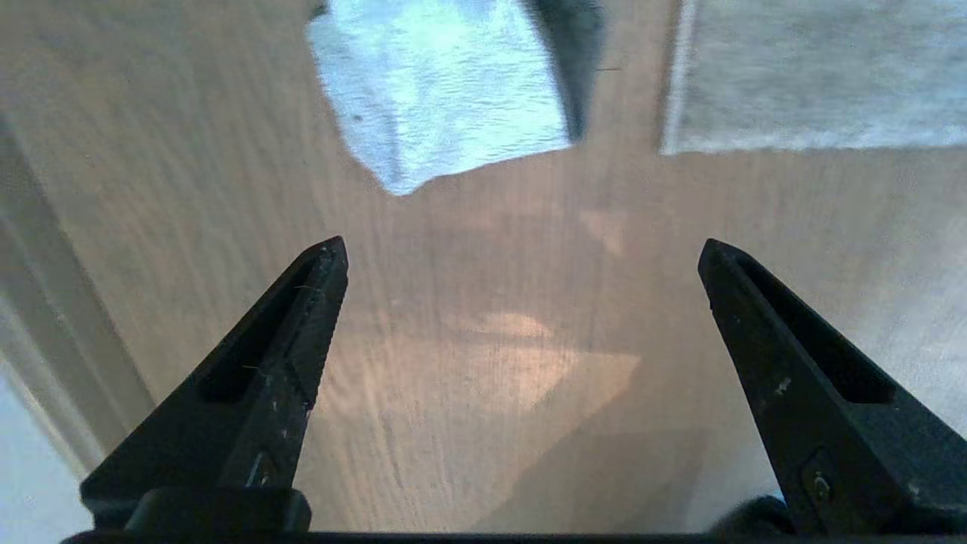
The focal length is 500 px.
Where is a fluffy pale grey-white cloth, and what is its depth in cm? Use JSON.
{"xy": [451, 89], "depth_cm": 24.7}
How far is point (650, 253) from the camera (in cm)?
36.2
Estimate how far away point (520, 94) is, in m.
0.26
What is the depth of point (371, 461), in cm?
46.2
